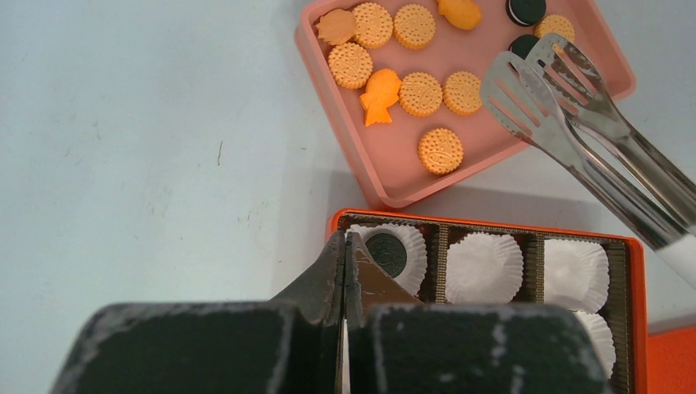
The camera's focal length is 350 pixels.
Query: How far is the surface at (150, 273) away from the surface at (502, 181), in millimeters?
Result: 380 millimeters
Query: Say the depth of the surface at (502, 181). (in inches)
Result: 15.8 inches
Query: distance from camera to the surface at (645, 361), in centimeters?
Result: 34.3 centimeters
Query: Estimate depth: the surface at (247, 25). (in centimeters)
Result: 37.5 centimeters
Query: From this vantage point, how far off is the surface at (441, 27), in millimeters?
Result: 401 millimeters
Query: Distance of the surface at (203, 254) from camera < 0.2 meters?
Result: no
